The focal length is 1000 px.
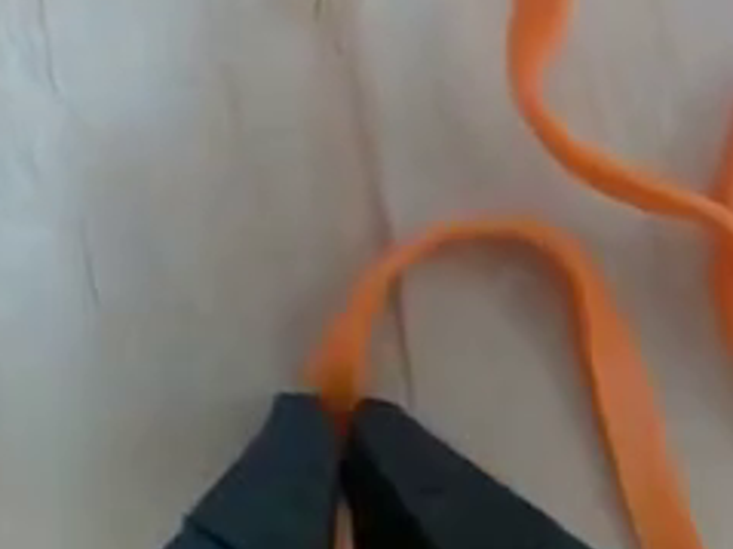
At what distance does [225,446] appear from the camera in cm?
10.3

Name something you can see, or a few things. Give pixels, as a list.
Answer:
- orange band [617, 381]

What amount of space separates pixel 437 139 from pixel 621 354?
0.029 m

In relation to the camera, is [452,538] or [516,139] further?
[516,139]

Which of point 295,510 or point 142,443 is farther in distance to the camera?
point 142,443

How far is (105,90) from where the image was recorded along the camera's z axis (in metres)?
0.099

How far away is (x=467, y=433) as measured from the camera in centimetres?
10.6

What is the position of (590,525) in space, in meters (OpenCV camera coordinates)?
(0.023, 0.026, 0.107)

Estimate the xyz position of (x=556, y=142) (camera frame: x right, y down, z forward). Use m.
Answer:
(0.019, -0.013, 0.104)

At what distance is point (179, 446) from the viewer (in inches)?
4.02

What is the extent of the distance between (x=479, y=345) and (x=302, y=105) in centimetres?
3.1

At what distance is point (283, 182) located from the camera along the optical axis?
0.102 m

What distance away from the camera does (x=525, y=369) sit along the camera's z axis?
106 millimetres

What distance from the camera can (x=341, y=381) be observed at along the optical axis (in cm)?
10.3

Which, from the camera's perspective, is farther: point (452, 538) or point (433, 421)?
point (433, 421)

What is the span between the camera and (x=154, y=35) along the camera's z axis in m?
0.099

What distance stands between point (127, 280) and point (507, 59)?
4.5 cm

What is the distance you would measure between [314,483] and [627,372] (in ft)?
0.127
